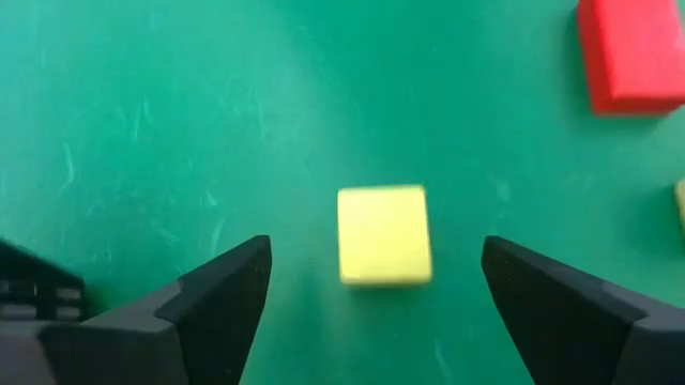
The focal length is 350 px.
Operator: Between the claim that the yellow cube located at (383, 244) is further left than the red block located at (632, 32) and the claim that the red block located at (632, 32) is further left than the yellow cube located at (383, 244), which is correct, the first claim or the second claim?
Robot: The first claim.
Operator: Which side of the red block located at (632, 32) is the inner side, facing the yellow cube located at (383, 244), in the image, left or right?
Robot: Left.
